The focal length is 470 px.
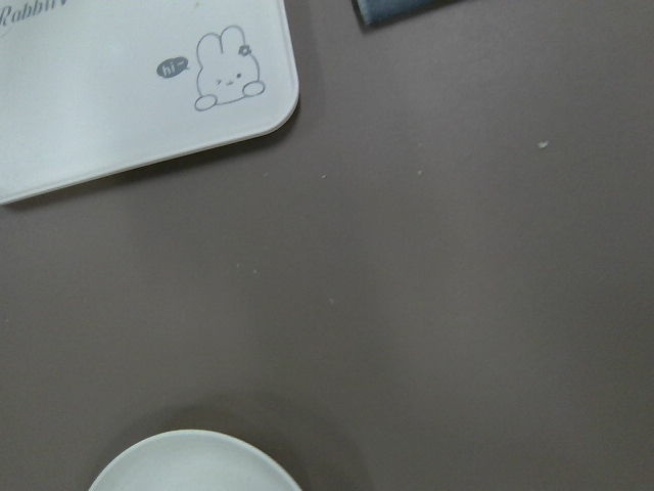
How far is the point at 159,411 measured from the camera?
0.362m

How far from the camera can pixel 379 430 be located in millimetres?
330

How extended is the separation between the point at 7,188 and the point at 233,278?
0.218 metres

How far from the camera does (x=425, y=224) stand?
0.336 metres

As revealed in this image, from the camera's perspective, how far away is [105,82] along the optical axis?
1.291 ft

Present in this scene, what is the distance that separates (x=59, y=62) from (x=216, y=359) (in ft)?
0.942

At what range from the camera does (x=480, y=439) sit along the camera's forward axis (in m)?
0.317

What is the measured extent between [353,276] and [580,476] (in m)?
0.196

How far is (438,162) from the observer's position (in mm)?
338

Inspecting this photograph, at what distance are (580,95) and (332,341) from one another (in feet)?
0.797

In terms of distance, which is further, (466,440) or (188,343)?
(188,343)

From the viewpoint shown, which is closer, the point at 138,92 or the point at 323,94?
the point at 323,94

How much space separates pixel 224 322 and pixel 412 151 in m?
0.189

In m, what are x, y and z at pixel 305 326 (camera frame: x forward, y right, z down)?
(0.346, -0.017, 0.061)

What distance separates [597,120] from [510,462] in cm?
23.7

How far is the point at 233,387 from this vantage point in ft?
1.157

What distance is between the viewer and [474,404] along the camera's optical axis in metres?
0.319

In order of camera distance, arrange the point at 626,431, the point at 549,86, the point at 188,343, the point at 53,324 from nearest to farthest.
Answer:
the point at 626,431
the point at 549,86
the point at 188,343
the point at 53,324

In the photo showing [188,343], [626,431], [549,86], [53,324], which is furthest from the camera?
[53,324]

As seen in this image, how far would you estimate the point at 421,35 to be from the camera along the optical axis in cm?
34.9

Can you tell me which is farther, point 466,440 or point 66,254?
point 66,254

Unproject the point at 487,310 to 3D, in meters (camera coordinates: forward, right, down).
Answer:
(0.323, 0.109, 0.045)

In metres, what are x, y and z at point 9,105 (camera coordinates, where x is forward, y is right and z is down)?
(0.410, -0.278, -0.120)
